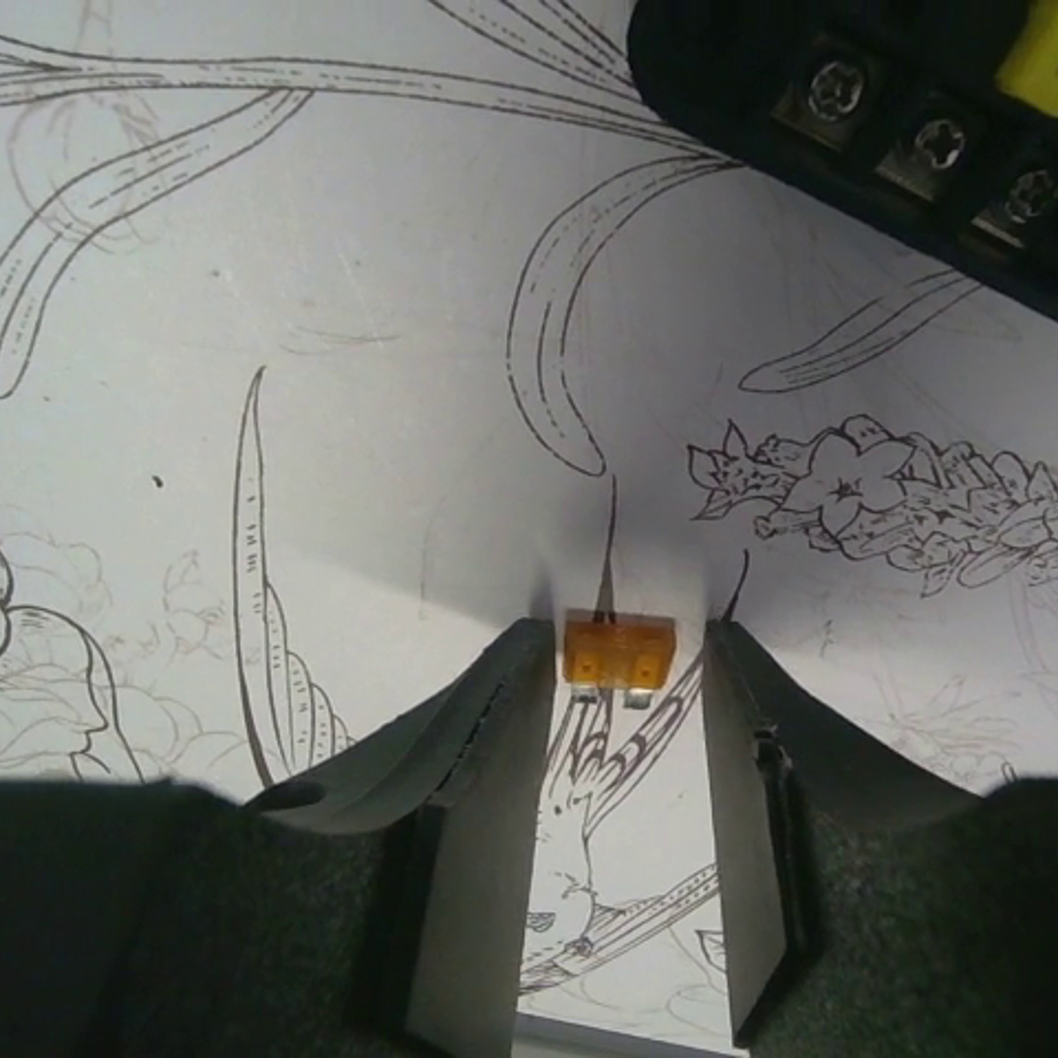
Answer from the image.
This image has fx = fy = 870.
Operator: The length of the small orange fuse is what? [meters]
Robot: 0.019m
